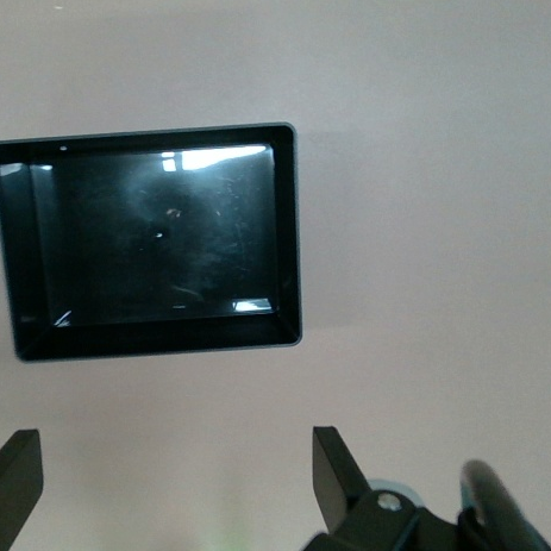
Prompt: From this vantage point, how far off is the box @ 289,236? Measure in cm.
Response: 53.7 centimeters

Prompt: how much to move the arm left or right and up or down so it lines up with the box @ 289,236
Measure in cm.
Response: 11.0 centimeters to the right; 5.2 centimeters up

